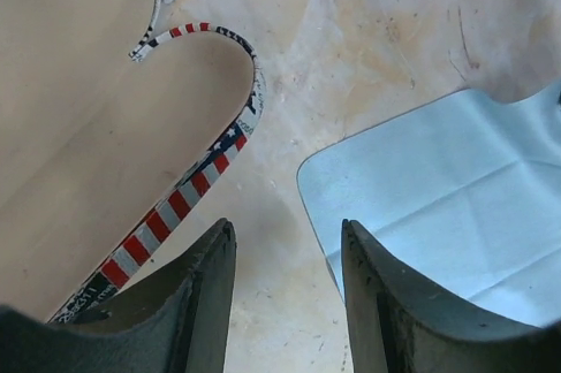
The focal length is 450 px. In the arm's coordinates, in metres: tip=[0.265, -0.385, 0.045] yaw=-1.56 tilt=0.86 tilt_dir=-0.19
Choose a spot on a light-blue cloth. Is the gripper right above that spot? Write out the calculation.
Light-blue cloth: pixel (499, 199)
Where the gripper would land: (273, 220)
Gap right in the picture ~ 0.103 m
Gap up in the picture ~ 0.005 m
Picture right, in the arm's axes = (cos(yaw), sin(yaw)) = (cos(-1.56), sin(-1.56)) = (0.011, -1.000)
Picture up, in the arm's axes = (-sin(yaw), cos(yaw)) = (1.000, 0.011)
Move = gap right * picture right + gap up * picture up = 0.103 * (0.011, -1.000) + 0.005 * (1.000, 0.011) = (0.006, -0.103) m
Target = tip + move = (0.265, -0.385) + (0.006, -0.103) = (0.271, -0.488) m
Length of the move = sqrt(0.006**2 + (-0.103)**2) = 0.103 m
Lined up (within 0.02 m)? 0.103 >= 0.02, so no
